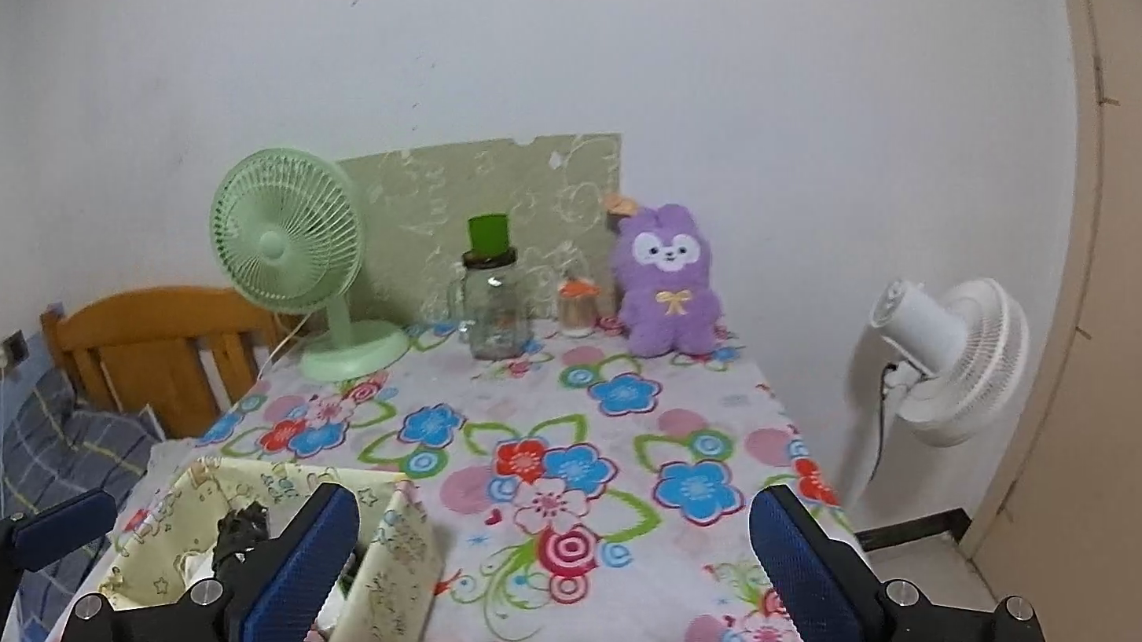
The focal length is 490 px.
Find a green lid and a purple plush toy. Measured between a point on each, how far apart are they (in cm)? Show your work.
Green lid: pixel (488, 230), depth ≈ 59.1 cm
Purple plush toy: pixel (672, 308), depth ≈ 60.8 cm
Offset in the image plane ≈ 25.3 cm
Depth offset = 60.8 − 59.1 = 1.7 cm
Straight-line distance = √(offset in the image plane² + depth offset²) = √(25.3² + 1.7²) = 25.4 cm
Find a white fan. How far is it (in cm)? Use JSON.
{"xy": [964, 343], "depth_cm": 53.8}
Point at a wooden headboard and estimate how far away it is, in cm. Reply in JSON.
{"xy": [174, 319], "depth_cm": 76.5}
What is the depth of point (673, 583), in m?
0.315
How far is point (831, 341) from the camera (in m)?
0.771
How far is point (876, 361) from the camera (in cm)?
78.3
